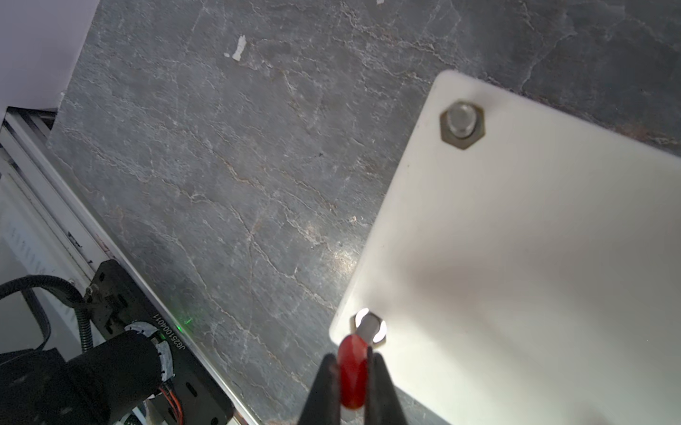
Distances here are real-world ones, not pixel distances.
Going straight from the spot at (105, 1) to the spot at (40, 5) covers 3.2 inches.
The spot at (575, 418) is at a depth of 4.1 inches.
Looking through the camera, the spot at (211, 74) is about 10.6 inches away.
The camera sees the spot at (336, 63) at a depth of 9.0 inches.
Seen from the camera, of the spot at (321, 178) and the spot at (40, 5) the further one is the spot at (40, 5).
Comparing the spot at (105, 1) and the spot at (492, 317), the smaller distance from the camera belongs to the spot at (492, 317).
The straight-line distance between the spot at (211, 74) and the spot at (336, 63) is 4.5 inches.
